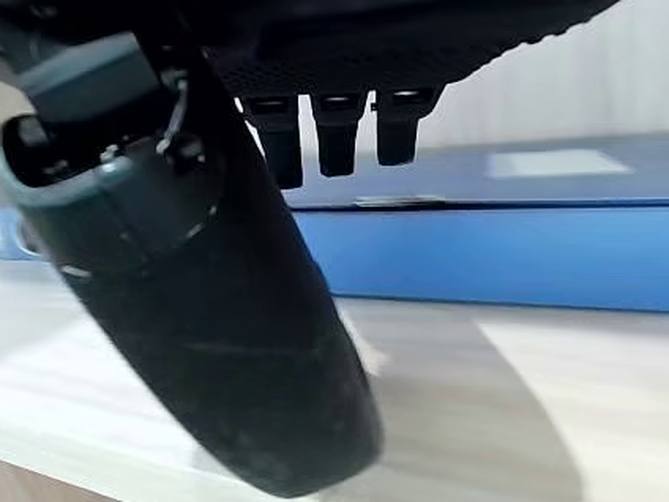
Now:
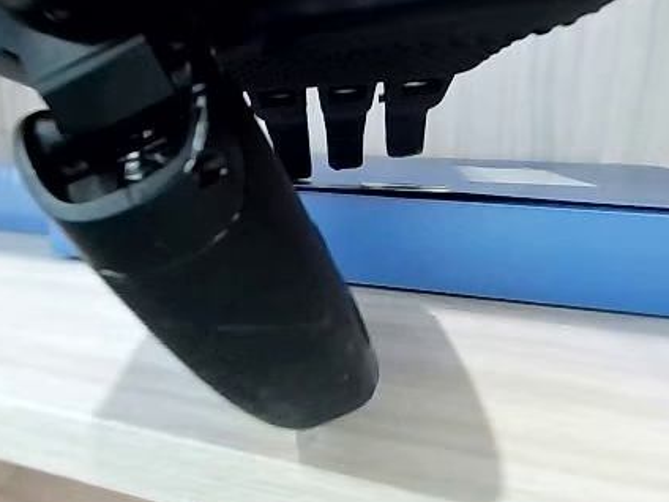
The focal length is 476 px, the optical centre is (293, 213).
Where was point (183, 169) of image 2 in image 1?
moved
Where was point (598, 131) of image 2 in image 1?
[664, 96]
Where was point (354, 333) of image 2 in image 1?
on the gripper
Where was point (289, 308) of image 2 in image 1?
on the gripper
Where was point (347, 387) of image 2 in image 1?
on the gripper
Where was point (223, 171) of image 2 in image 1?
on the gripper
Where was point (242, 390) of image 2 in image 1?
on the gripper
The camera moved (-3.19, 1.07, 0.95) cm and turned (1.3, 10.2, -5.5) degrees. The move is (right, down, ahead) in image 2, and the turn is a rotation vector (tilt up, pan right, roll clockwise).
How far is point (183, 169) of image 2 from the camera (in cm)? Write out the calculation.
Match in image 1: it moved, so can't triangulate
Depth by eye ≈ 5.5 cm
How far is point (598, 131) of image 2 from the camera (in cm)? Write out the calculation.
Match in image 1: (664, 96)
Lens distortion: small
With the camera's turn undone = (664, 96) rotated by (-1.3, -10.2, 5.5) degrees = (550, 148)
Parallax in x = 550 − 598 = -48 px
Pixels from centre = 550 − 293 = 257 px
Depth = (focal length × move right − pixels from centre × move ahead) ÷ parallax = (476 × (-3.19) − 257 × 0.95) ÷ (-48) = (-1518.44 − 244.15) ÷ (-48) = -1762.59 ÷ (-48) = 36.7 cm
